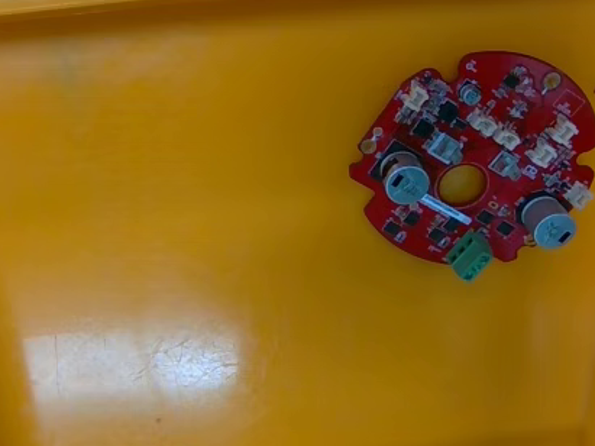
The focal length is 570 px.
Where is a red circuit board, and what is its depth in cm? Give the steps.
Position in the image: (526, 104)
Edge pixels: (379, 231), (572, 83)
Size in pixels = sqrt((572 - 379)^2 + (231 - 83)^2) = 243 px
Real size ≈ 9.0 cm
Distance from the camera = focal length * real size / size in pixels = 570 * 9.0 / 243 = 21.1 cm
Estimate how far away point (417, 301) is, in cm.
25.6
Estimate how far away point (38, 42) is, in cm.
20.6
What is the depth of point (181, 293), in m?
0.25
